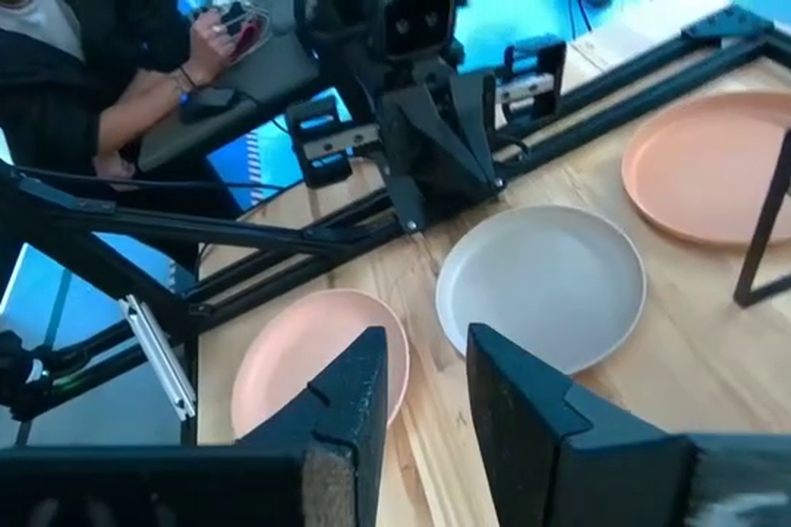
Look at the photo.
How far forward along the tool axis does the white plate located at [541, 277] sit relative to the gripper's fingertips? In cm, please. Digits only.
33.3

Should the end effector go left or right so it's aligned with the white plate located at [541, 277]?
right

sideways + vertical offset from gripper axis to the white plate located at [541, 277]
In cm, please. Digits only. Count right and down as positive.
(14.3, 11.8)

